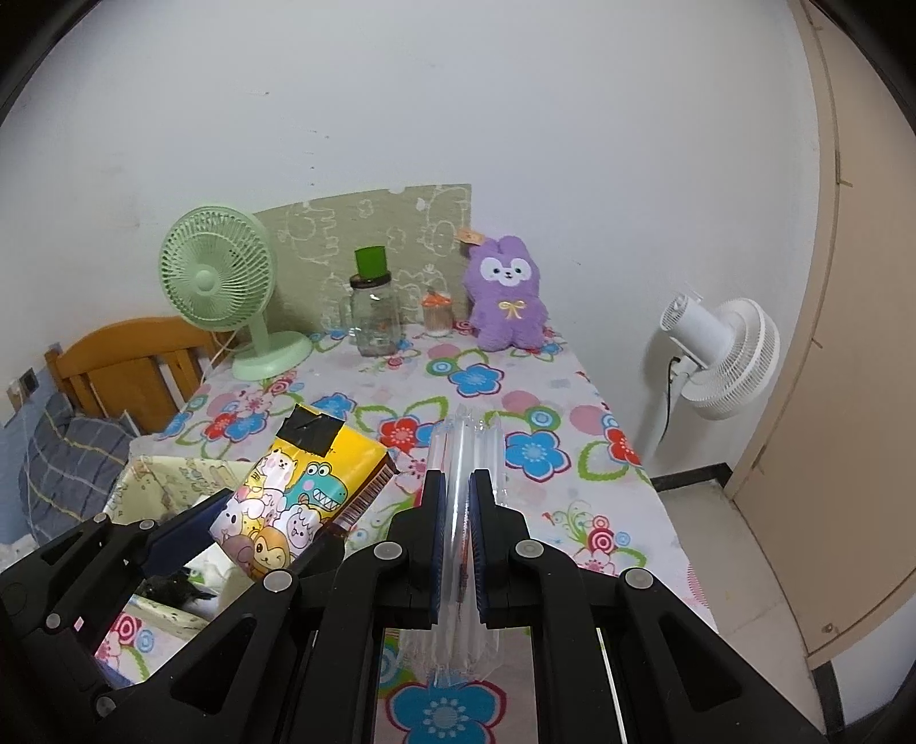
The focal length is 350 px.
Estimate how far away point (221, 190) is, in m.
0.523
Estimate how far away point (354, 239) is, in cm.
62.5
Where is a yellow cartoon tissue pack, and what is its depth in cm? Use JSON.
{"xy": [322, 474], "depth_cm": 12.3}
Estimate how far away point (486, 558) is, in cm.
7.6
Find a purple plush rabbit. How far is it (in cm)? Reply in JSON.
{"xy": [501, 277], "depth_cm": 58.6}
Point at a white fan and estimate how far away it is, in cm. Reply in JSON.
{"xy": [726, 368], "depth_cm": 55.8}
